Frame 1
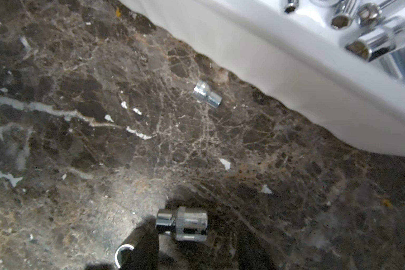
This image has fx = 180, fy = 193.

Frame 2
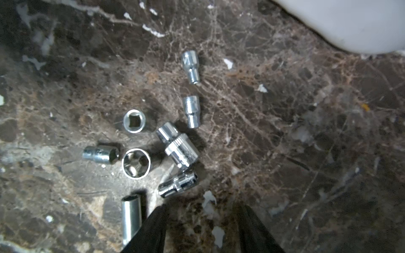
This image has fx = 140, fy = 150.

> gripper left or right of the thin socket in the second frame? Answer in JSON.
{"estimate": "right"}
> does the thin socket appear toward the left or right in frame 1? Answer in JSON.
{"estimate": "right"}
